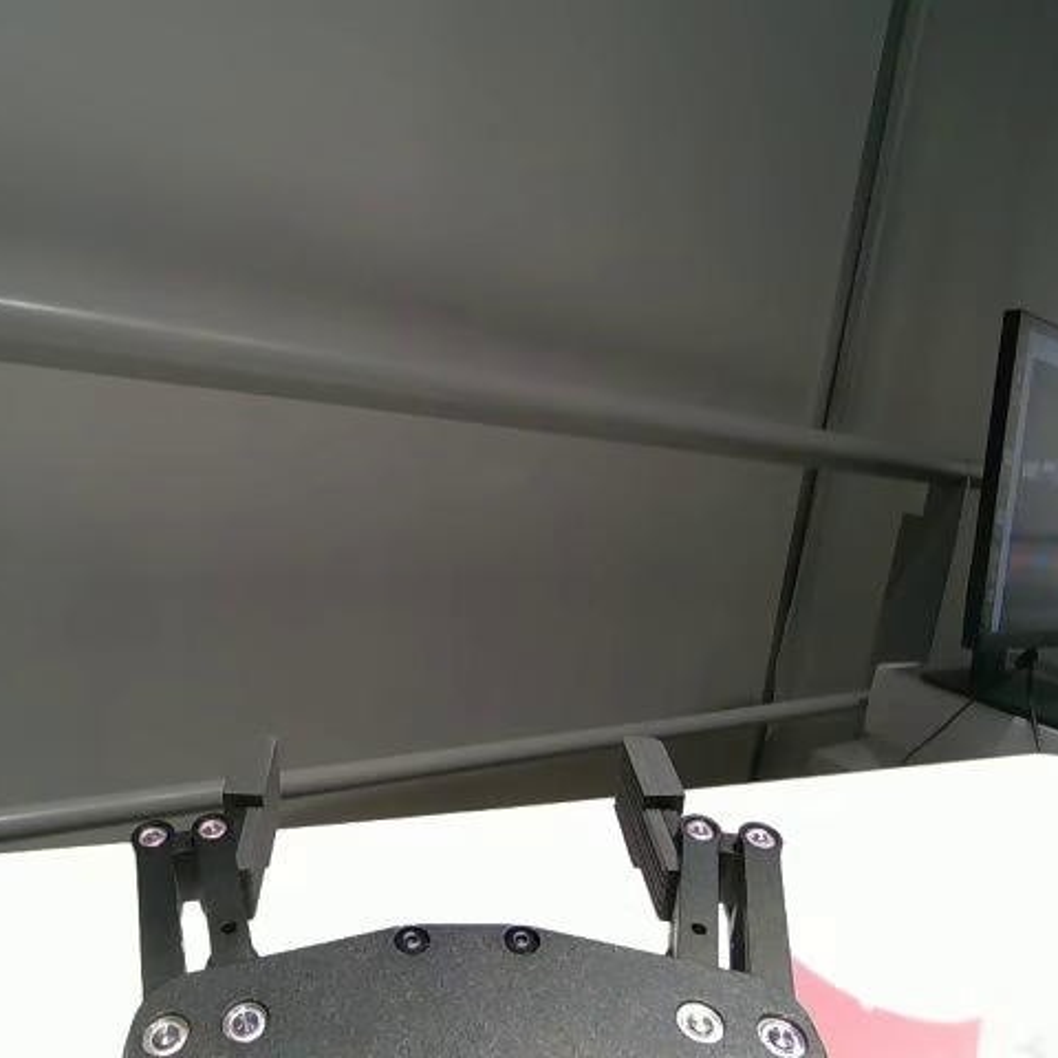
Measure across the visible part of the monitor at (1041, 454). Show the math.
True size: about 37.1 cm
Opposite edges: (1041, 320), (1041, 644)
Size in the image = 644 - 320 = 324 px
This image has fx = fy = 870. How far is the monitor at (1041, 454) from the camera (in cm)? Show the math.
Distance = focal length * true size / size in the image = 870 * 37.1 / 324 = 99.6 cm
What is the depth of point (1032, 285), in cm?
170.5
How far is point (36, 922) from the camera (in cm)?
32.1
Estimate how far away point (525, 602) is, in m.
1.09
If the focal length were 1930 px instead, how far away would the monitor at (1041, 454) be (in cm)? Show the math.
Distance = focal length * true size / size in the image = 1930 * 37.1 / 324 = 221.0 cm
